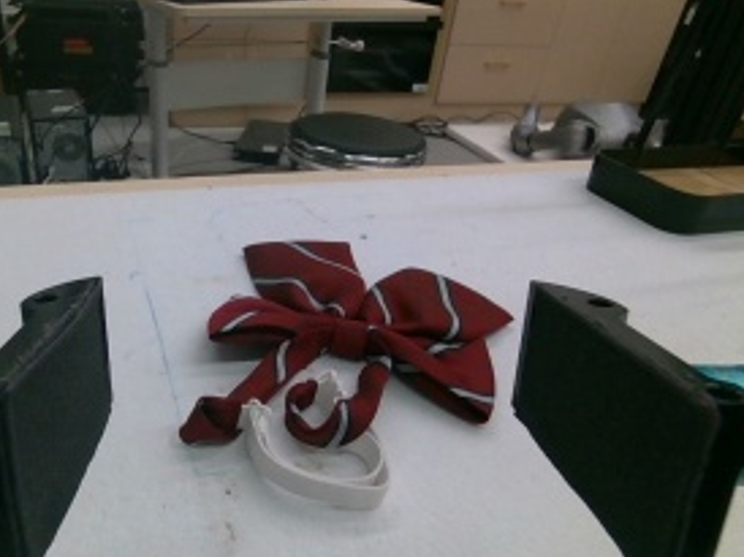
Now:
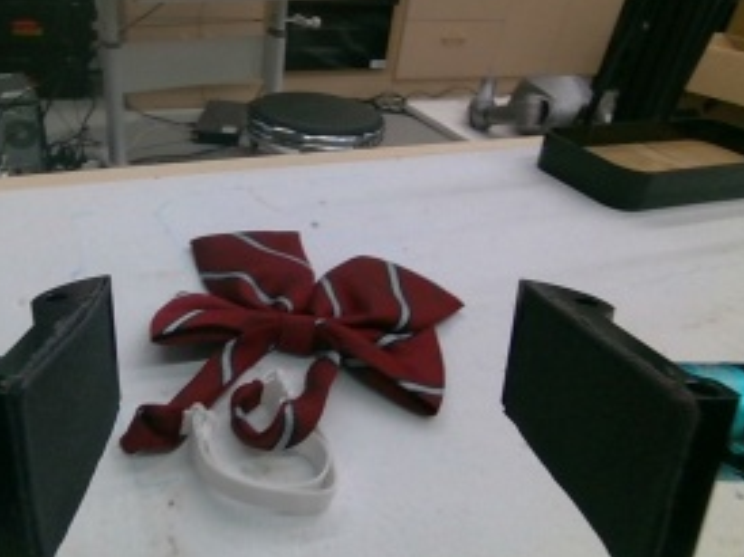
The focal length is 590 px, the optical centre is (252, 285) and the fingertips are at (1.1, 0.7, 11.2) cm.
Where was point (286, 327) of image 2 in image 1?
[339, 332]
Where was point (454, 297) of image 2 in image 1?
[504, 311]
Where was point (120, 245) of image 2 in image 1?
[176, 250]
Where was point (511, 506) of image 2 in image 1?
[563, 514]
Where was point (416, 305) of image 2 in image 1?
[466, 317]
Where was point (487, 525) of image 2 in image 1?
[538, 530]
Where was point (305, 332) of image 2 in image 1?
[357, 337]
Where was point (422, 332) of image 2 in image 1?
[472, 343]
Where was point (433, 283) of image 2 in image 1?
[483, 297]
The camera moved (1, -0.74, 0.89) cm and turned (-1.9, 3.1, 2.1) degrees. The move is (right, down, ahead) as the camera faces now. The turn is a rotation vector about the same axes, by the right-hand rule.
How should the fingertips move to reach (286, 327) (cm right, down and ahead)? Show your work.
Match in image 1: (339, 332)
Lens distortion: small
With the camera's turn undone = (339, 332) rotated by (1.9, -3.1, -2.1) degrees = (308, 310)
Parallax in x = 308 - 286 = 22 px
Pixels from centre = 308 - 252 = 56 px
Depth = (focal length * move right - pixels from centre * move ahead) / parallax = (590 * 1 - 56 * 0.89) / 22 = (590 - 49.84) / 22 = 540.16 / 22 = 24.6 cm
Right of the camera = (x - centre x) * depth / focal length = (286 - 252) * 24.6 / 590 = 1.4 cm
Down from the camera = (y - centre y) * depth / focal length = (327 - 285) * 24.6 / 590 = 1.8 cm
Offset = (right, down, depth) - fingertips = (1.4, 1.8, 24.6) - (1.1, 0.7, 11.2) = (0.3, 1.1, 13.4) cm
Is that point where the fingertips would close? no
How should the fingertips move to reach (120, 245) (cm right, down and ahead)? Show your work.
Match in image 1: (176, 250)
Lens distortion: small
With the camera's turn undone = (176, 250) rotated by (1.9, -3.1, -2.1) degrees = (141, 233)
Parallax in x = 141 - 120 = 21 px
Pixels from centre = 141 - 252 = -111 px
Depth = (focal length * move right - pixels from centre * move ahead) / parallax = (590 * 1 - (-111) * 0.89) / 21 = (590 - (-98.79)) / 21 = 688.79 / 21 = 32.8 cm
Right of the camera = (x - centre x) * depth / focal length = (120 - 252) * 32.8 / 590 = -7.3 cm
Down from the camera = (y - centre y) * depth / focal length = (245 - 285) * 32.8 / 590 = -2.2 cm
Offset = (right, down, depth) - fingertips = (-7.3, -2.2, 32.8) - (1.1, 0.7, 11.2) = (-8.4, -2.9, 21.6) cm
Is that point where the fingertips would close? no
